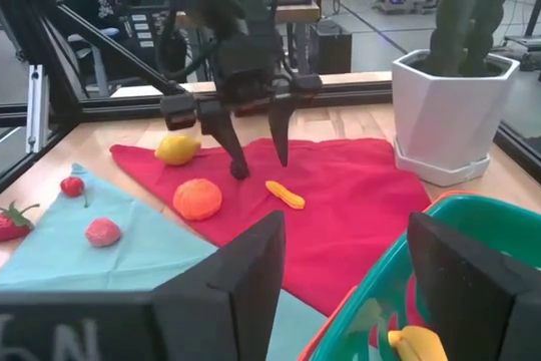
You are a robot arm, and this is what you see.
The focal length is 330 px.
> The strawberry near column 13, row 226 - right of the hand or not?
no
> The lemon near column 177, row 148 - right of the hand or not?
no
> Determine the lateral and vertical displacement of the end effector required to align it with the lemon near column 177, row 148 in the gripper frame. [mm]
198 mm to the left / 66 mm down
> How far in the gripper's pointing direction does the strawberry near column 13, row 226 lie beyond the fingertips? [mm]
approx. 214 mm
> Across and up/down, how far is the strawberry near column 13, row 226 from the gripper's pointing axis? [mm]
336 mm to the left / 117 mm down
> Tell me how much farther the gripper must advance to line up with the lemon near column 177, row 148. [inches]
approx. 13.5 in
